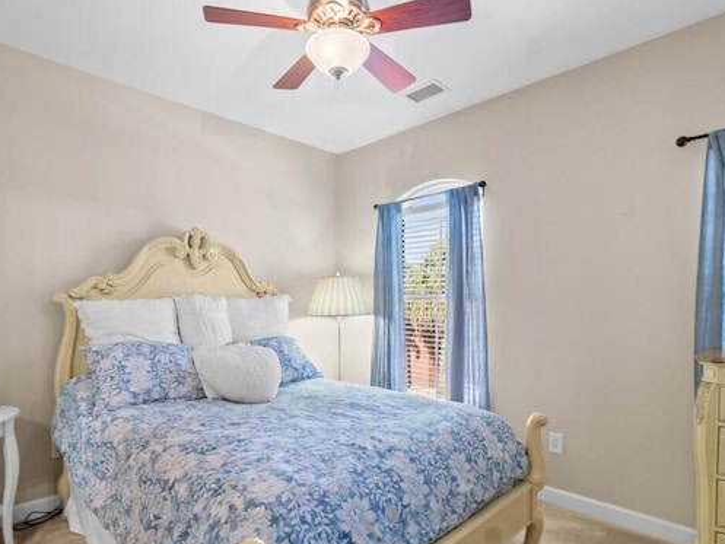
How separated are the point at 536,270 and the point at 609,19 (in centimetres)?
138

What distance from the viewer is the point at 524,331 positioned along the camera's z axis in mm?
2812

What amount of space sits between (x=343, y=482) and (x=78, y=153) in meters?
2.56

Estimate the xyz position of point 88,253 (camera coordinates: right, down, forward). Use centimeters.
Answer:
(-170, -12, 268)

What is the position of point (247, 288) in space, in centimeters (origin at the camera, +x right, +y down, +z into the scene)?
(-90, 13, 336)

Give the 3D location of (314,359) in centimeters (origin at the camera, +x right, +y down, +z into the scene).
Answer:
(-43, 79, 388)

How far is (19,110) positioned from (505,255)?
305cm

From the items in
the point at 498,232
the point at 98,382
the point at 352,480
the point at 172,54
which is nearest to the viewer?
the point at 352,480

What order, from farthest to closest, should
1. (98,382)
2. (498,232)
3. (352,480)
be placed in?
(498,232), (98,382), (352,480)

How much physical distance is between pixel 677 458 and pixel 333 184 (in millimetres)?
3279

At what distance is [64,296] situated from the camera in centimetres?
249

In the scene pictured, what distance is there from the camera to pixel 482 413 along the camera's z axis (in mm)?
1999

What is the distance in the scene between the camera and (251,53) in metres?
2.48

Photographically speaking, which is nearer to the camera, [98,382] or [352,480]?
[352,480]

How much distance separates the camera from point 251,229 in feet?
11.6

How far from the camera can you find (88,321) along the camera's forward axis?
242 cm

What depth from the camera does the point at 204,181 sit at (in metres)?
3.26

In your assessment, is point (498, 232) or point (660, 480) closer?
point (660, 480)

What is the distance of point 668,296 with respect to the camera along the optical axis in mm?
2273

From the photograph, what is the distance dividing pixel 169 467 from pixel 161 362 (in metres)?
0.96

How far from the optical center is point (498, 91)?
9.69ft

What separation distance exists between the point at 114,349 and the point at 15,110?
4.87ft

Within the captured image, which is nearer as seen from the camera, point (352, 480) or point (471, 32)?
point (352, 480)
